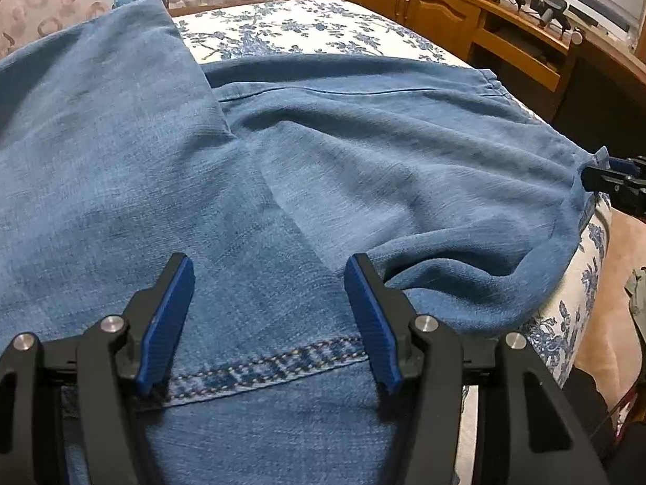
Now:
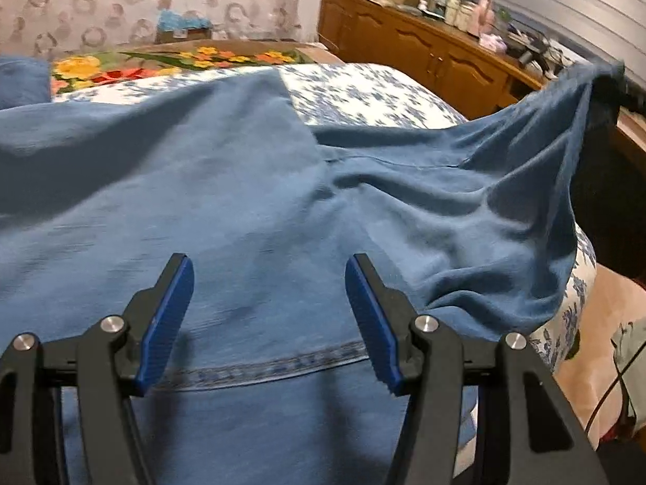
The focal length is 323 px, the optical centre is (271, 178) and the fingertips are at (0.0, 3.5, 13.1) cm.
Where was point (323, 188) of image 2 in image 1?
[209, 131]
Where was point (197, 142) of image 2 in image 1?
[55, 99]
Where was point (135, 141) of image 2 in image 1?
out of view
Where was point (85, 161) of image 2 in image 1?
out of view
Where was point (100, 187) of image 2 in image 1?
out of view
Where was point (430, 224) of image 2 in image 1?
[379, 166]
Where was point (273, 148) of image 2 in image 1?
[142, 88]
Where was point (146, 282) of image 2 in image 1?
out of view
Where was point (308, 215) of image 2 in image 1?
[184, 174]
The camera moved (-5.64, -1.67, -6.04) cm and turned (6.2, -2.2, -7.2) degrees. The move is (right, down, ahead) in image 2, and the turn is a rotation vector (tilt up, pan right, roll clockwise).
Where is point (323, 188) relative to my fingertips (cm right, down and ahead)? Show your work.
In image 1: (209, 131)
Lens distortion: small
Without the rotation = (209, 131) rotated by (-6.2, 2.2, 7.2) degrees = (226, 160)
Disparity in x = 226 - 323 = -97 px
Pixels from centre = 226 - 271 = -45 px
Depth = (focal length × move right - pixels from centre × move ahead) / disparity = (323 × (-5.64) - (-45) × (-6.04)) / (-97) = (-1821.72 - 271.8) / (-97) = -2093.52 / (-97) = 21.6 cm
Right of the camera = (x - centre x) × depth / focal length = (323 - 271) × 21.6 / 323 = 3.5 cm
Down from the camera = (y - centre y) × depth / focal length = (188 - 178) × 21.6 / 323 = 0.7 cm
Offset = (right, down, depth) - fingertips = (3.5, 0.7, 21.6) - (0.0, 3.5, 13.1) = (3.5, -2.8, 8.5) cm
Between the fingers? no
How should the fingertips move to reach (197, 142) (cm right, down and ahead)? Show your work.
In image 1: (55, 99)
Lens distortion: too large to triangulate
Depth ≈ 21.2 cm
Right of the camera = (x - centre x) × depth / focal length = (197 - 271) × 21.2 / 323 = -4.9 cm
Down from the camera = (y - centre y) × depth / focal length = (142 - 178) × 21.2 / 323 = -2.4 cm
Offset = (right, down, depth) - fingertips = (-4.9, -2.4, 21.2) - (0.0, 3.5, 13.1) = (-4.9, -5.9, 8.1) cm
Between the fingers? no
